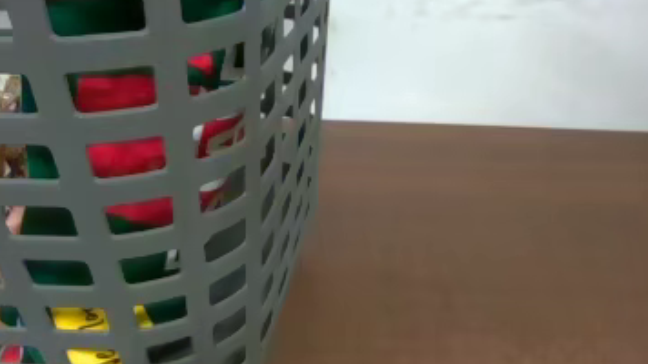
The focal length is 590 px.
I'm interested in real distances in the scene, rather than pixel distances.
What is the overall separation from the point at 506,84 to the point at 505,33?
53 mm

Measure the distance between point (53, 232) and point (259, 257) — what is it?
2.94 inches

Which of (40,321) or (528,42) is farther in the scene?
(528,42)

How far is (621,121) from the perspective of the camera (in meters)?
0.589

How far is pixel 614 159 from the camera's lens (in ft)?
1.750

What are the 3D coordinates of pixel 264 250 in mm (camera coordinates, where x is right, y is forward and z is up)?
(-24, 252, -29)

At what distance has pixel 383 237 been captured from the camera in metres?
0.433

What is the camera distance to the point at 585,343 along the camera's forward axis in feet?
1.085

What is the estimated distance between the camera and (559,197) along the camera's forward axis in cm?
47.6

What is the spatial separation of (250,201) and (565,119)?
1.560 ft

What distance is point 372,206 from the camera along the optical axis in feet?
1.553

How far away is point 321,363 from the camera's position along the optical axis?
0.328 meters

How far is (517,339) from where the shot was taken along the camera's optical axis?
0.336 metres

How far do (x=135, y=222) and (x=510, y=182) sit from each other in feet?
1.208

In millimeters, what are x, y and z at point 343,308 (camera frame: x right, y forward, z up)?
(13, 367, -79)

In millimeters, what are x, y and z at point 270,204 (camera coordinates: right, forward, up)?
(-22, 247, -9)

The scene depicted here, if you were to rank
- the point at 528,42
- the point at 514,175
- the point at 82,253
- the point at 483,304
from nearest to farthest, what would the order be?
the point at 82,253, the point at 483,304, the point at 514,175, the point at 528,42

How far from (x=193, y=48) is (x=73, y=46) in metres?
0.031

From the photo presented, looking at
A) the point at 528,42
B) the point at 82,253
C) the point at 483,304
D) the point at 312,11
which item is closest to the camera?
the point at 82,253

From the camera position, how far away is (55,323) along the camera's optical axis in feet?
0.765

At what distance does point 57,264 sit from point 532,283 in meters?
0.286

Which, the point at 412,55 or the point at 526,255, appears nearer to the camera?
the point at 526,255

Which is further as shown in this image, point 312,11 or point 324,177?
point 324,177
